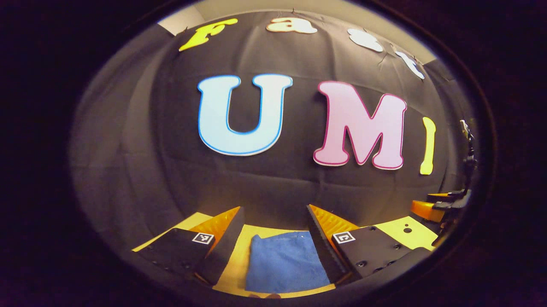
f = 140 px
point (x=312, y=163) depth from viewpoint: 398 millimeters.
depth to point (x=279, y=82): 361 millimeters.
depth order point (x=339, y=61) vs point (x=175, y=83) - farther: Point (x=175, y=83).
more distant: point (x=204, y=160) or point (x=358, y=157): Point (x=204, y=160).
